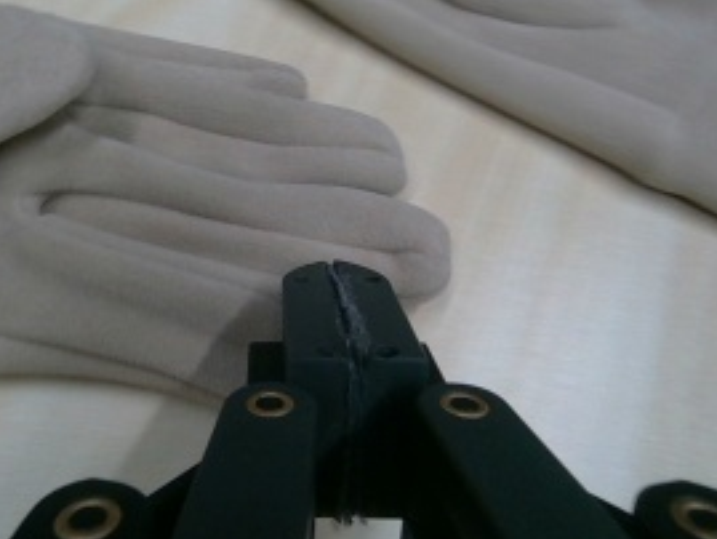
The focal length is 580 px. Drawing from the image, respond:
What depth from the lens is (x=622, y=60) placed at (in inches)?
6.85

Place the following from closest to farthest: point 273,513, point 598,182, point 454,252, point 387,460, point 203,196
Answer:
1. point 273,513
2. point 387,460
3. point 203,196
4. point 454,252
5. point 598,182

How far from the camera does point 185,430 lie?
0.292ft

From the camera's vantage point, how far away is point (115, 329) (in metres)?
0.091

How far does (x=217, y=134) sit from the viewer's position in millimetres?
124

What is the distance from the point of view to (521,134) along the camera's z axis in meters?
0.156

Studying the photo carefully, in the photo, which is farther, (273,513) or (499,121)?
(499,121)

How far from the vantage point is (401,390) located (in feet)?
0.265

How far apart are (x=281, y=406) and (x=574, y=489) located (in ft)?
0.110

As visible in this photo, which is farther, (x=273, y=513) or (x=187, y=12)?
(x=187, y=12)

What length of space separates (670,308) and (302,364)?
100mm

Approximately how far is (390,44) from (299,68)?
0.026 m

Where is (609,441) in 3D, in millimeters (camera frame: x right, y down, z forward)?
(50, 35, 125)

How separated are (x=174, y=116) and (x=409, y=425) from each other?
8.5 centimetres

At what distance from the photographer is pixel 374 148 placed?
0.129 meters

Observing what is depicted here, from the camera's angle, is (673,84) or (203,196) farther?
(673,84)

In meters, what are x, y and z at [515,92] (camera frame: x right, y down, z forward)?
(0.040, -0.046, 0.157)

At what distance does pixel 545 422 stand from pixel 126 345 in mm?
84

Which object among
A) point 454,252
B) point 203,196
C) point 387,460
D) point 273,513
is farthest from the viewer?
point 454,252

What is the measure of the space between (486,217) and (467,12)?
0.065 metres

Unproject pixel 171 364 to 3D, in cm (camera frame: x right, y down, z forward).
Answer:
(-3.1, 1.6, 9.1)

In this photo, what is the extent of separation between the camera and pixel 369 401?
8.0 centimetres

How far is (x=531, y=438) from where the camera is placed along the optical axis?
68mm
